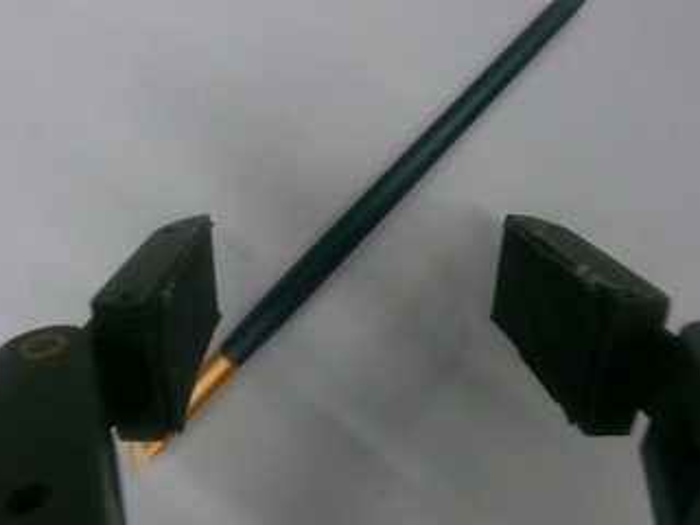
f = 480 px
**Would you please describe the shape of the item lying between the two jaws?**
It is long, thin and straight, like a rod.

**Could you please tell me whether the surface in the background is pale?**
Yes, it is.

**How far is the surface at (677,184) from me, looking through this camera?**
4.2 inches

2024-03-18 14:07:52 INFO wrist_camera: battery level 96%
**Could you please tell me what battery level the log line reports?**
96%

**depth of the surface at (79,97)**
4.6 inches

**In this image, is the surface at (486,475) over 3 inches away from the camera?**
Yes

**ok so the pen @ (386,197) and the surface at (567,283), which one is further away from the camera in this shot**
The pen @ (386,197)

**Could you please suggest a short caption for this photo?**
Slender object between gripper jaws

